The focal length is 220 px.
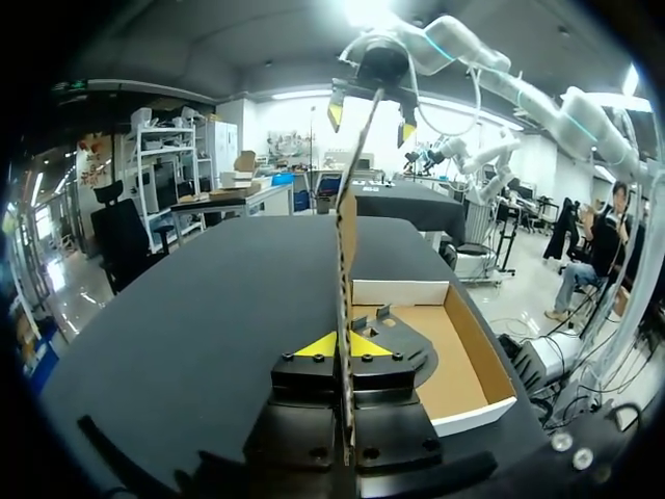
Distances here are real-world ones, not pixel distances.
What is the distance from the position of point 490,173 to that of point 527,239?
7.008 ft

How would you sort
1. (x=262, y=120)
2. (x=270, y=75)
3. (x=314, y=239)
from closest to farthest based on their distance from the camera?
(x=314, y=239)
(x=270, y=75)
(x=262, y=120)

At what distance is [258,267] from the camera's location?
0.414 metres

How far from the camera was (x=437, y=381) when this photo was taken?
7.28 inches

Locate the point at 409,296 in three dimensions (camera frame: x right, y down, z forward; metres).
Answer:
(0.097, 0.057, 0.300)

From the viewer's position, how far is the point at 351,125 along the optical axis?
400.0cm

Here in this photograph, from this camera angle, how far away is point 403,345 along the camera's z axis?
0.726ft

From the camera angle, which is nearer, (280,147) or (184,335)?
(184,335)

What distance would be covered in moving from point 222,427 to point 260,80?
4961 mm

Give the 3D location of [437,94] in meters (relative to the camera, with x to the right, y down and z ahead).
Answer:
(1.956, -3.330, 3.235)

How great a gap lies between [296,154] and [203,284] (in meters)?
4.602

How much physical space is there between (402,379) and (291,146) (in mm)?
4945

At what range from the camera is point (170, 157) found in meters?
2.188

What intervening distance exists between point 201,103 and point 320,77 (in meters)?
2.387

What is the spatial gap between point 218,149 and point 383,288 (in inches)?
154.43

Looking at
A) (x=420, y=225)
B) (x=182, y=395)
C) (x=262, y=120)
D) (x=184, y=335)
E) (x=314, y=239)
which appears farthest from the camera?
(x=262, y=120)

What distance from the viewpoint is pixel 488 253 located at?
1.556 metres

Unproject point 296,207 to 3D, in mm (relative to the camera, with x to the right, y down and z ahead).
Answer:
(-854, -933, 3990)

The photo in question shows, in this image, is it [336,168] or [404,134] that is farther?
[336,168]

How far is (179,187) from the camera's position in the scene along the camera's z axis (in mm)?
2426

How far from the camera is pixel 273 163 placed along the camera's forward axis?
4374 mm

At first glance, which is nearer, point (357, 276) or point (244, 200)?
point (357, 276)

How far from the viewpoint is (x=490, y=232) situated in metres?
1.614
